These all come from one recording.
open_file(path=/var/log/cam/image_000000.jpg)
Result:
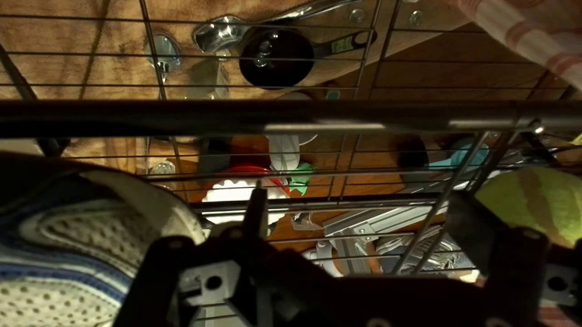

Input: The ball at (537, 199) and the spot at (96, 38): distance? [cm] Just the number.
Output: 44.8
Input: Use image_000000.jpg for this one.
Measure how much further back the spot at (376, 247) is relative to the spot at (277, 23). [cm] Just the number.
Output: 43.5
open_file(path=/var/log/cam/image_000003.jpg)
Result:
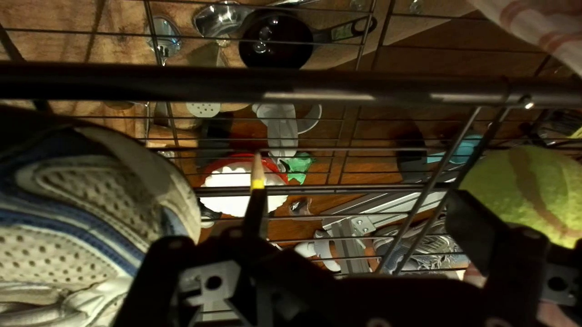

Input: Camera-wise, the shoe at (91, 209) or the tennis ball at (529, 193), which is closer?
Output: shoe
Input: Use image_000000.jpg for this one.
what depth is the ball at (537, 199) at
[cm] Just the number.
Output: 15.3
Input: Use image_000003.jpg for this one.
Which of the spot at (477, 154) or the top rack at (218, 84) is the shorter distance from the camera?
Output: top rack at (218, 84)
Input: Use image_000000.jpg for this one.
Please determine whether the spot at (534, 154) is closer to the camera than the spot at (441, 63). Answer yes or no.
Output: No.
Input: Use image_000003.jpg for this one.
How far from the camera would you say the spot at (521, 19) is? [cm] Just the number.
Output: 17.4
